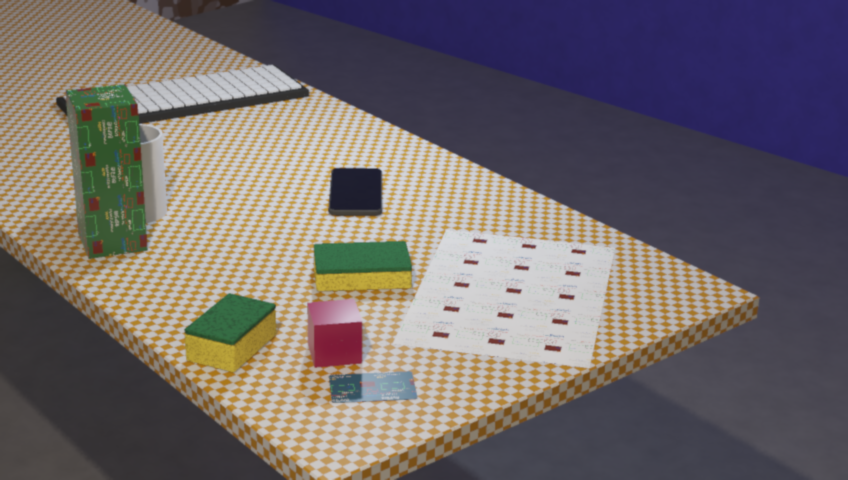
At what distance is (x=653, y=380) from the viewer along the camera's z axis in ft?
9.319

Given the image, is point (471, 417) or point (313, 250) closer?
point (471, 417)

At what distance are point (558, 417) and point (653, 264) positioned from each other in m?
1.027

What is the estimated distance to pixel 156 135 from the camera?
5.948ft

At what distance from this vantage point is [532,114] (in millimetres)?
4178

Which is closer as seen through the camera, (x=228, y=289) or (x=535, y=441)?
(x=228, y=289)

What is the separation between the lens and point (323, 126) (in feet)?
6.965

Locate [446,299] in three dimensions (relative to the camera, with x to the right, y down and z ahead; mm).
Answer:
(25, 67, 1638)

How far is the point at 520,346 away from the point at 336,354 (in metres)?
0.200

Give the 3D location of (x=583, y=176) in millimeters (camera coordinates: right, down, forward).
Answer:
(415, -165, 3768)

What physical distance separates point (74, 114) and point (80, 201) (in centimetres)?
11.5

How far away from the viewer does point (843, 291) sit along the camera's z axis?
126.14 inches

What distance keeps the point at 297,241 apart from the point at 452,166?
12.42 inches

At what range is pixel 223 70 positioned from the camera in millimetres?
2342

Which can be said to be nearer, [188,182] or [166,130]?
[188,182]

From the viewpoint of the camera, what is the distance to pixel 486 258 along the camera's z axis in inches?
68.32

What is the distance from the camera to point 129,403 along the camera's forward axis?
2.725m
